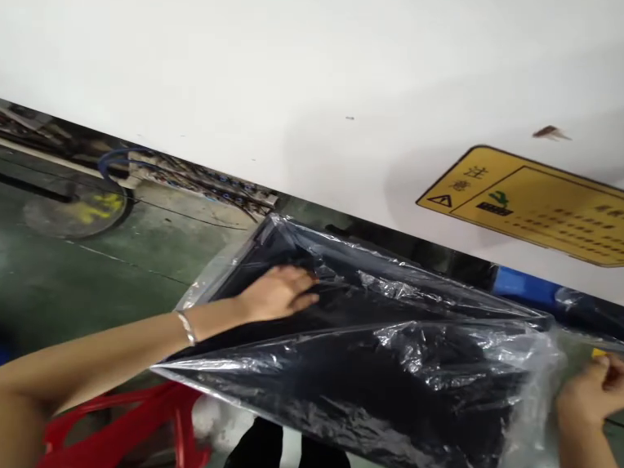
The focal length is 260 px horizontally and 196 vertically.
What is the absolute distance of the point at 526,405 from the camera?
330mm

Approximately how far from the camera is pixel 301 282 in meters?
0.41

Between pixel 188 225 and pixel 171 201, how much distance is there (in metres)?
0.18

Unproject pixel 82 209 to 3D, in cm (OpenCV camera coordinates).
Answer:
(-95.1, -12.8, 122.4)

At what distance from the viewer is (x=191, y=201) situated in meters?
1.27

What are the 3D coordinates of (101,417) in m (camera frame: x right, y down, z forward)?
(-0.784, 0.917, 1.022)

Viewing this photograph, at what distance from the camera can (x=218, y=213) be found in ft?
4.06

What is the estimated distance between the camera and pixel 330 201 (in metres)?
0.24

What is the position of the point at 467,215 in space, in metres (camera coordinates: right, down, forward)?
(0.106, -0.017, 0.164)

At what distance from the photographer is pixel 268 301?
0.37 m

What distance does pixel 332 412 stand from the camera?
1.199 ft

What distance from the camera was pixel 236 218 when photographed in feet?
4.04

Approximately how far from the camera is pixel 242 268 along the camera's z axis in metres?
0.45

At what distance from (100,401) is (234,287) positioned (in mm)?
1022
